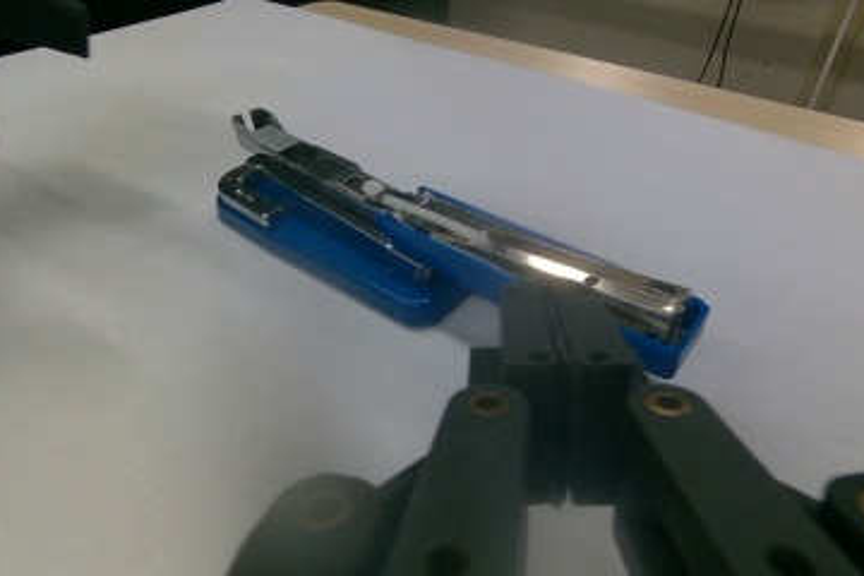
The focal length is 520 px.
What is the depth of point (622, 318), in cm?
14.3
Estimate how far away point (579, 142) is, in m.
0.29
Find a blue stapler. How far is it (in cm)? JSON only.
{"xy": [409, 248], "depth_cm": 18.5}
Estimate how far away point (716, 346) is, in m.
0.18
